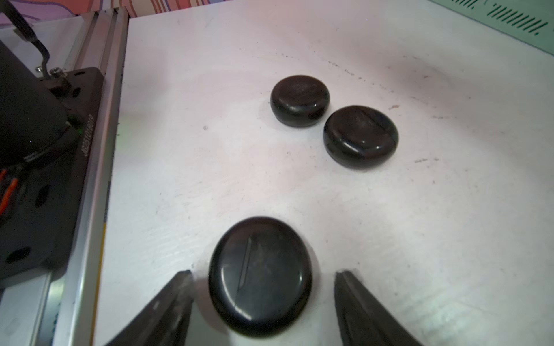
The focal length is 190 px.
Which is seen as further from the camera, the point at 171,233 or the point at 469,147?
the point at 469,147

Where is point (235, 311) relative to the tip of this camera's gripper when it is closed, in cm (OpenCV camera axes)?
(-1.4, 0.2, -1.7)

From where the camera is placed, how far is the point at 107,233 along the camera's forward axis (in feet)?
0.390

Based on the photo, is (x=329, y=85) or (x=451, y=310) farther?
(x=329, y=85)

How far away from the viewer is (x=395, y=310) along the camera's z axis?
91 millimetres

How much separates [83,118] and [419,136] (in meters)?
0.272

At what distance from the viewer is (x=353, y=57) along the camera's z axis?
0.218 m

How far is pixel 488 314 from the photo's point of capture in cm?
8.9

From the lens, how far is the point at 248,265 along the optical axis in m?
0.088

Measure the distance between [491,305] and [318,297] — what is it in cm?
8.1

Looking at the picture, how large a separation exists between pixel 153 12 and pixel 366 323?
0.482m

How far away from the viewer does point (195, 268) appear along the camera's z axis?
10.5 cm

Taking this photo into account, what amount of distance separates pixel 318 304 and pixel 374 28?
311mm

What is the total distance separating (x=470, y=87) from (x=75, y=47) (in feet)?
1.500

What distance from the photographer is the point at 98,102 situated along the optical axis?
18.5 cm

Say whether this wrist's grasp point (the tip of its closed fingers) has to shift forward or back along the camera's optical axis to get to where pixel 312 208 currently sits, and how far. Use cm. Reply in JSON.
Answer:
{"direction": "forward", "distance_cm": 2.6}

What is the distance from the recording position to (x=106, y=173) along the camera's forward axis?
0.470 ft

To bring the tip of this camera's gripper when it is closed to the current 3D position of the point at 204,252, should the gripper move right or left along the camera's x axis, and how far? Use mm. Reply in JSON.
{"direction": "left", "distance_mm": 36}

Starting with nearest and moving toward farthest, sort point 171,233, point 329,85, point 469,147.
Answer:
point 171,233, point 469,147, point 329,85

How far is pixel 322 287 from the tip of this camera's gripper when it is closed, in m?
0.027

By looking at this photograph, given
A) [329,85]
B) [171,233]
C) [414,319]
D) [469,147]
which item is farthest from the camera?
[329,85]

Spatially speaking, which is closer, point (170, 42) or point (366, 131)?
point (366, 131)

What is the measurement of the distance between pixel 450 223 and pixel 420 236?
0.071 ft

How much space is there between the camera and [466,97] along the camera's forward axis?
0.173 m

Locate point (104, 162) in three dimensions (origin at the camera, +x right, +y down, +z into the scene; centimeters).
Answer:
(-12.3, -0.7, 14.7)

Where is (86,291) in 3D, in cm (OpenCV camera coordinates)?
(-9.4, 5.8, 10.1)

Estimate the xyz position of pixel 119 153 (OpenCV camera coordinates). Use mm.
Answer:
(-117, -14, 154)
